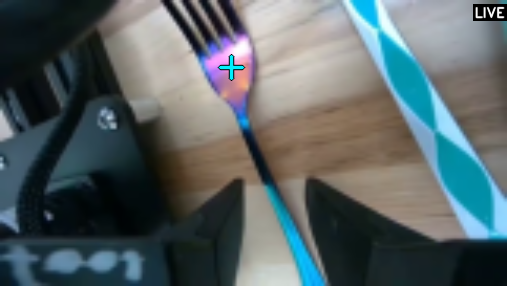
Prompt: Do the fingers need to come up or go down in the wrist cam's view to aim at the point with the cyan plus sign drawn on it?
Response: up

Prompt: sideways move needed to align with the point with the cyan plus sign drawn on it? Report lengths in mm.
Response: left: 20

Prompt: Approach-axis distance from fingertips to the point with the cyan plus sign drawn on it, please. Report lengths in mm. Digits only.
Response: 11

